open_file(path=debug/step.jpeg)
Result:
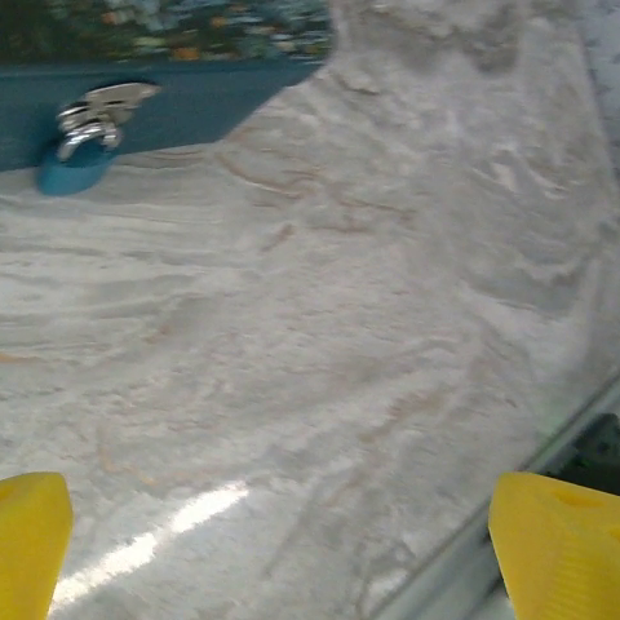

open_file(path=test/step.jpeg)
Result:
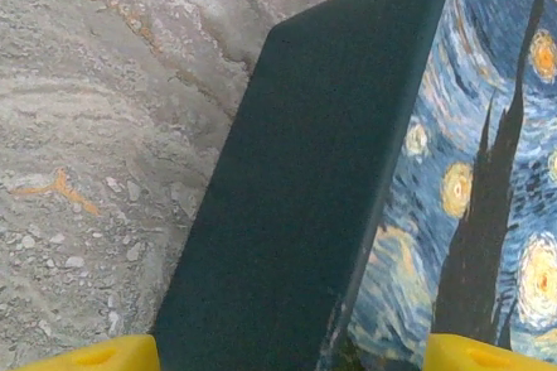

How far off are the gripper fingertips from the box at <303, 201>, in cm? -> 3.2 cm
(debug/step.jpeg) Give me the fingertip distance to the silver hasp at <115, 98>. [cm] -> 11.5 cm
